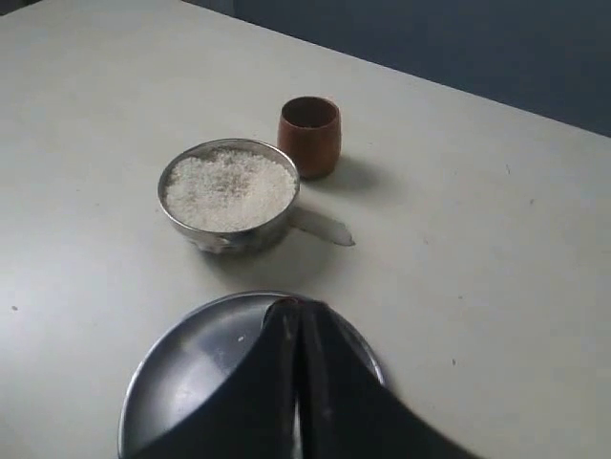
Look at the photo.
The bowl at (x=251, y=239) is roughly 13.3 cm across.
The width across the cup at (x=308, y=138) works out to 7.0 cm.
Seen from the camera, the plate at (x=189, y=362) lies at a depth of 39.0 cm.
From the lens, the bowl at (x=251, y=239) is about 43.2 cm away.
